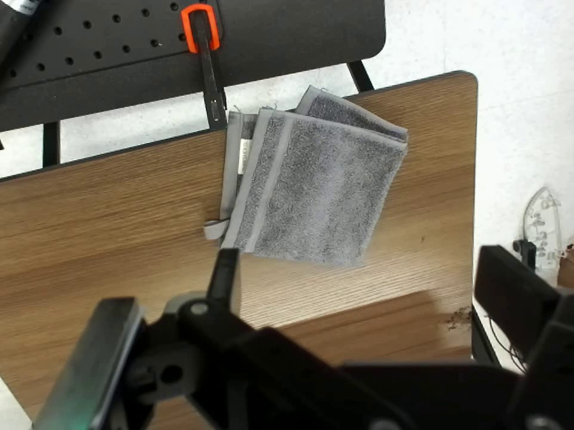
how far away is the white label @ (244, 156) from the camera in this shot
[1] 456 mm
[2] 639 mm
1
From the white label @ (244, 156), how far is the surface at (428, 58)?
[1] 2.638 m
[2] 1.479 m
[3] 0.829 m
3
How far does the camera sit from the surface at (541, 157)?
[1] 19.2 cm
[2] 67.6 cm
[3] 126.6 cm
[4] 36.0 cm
3
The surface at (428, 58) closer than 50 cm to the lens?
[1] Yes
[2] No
2
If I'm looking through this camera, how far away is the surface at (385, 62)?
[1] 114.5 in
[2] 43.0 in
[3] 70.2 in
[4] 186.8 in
2
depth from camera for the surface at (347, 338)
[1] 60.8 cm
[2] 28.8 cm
1
